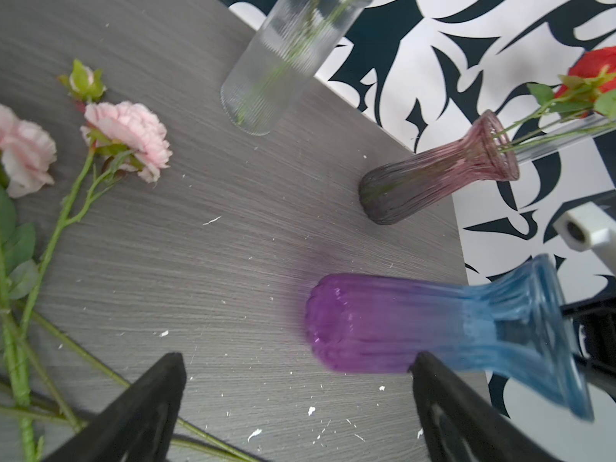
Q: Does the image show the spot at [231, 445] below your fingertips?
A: yes
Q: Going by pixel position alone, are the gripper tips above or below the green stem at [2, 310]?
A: below
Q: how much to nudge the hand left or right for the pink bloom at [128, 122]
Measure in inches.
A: 5.5 inches to the left
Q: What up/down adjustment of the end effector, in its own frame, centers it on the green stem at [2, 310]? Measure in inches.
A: 1.5 inches down
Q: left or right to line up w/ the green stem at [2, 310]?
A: left
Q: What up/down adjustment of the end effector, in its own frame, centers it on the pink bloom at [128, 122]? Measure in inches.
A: 2.4 inches up
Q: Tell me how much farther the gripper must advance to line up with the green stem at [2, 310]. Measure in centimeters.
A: 6.9 centimeters
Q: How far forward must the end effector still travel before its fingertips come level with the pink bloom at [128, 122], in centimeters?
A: 17.0 centimeters
